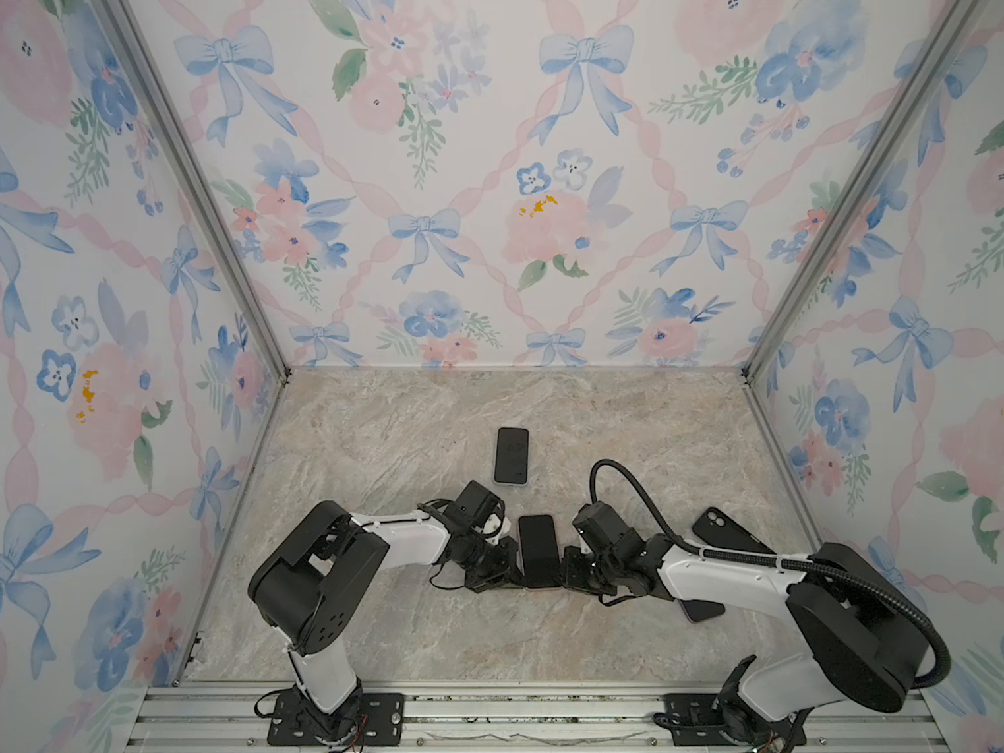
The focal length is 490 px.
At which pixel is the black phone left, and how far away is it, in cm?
(511, 450), 107.3 cm
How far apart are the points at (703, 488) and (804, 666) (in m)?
0.523
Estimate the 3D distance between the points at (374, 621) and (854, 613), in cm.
68.9
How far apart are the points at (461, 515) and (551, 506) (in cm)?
29.3
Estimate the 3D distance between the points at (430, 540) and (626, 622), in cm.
41.4
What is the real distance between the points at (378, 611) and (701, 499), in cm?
66.7
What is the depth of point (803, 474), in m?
1.087
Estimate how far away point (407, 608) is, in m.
0.867
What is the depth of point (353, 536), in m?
0.534
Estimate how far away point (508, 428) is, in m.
1.121
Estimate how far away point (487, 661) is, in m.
0.816
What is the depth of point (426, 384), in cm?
120.7
